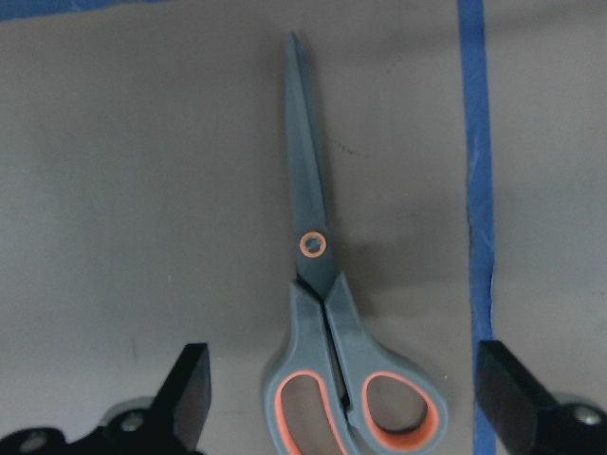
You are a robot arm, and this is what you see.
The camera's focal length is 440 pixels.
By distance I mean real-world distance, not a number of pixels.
Question: Report the point-to-point distance between the spot at pixel (419, 45) and the spot at pixel (305, 305). Tell me briefly.
Answer: The distance is about 4.6 inches.

Question: Tell me the distance between the spot at pixel (41, 66) and the spot at pixel (86, 83). Tell me briefly.
Answer: Just about 0.7 inches.

Question: What's the length of the vector from the spot at pixel (382, 102) to the spot at pixel (85, 255)? Tell me briefly.
Answer: Best guess: 5.6 inches.

Question: Give me the range from the camera to the spot at pixel (85, 255). Tell me briefly.
Answer: The spot at pixel (85, 255) sits about 7.4 inches away.

Question: what is distance of the spot at pixel (419, 45) to the camera
Tell me briefly.
Answer: Approximately 6.9 inches.

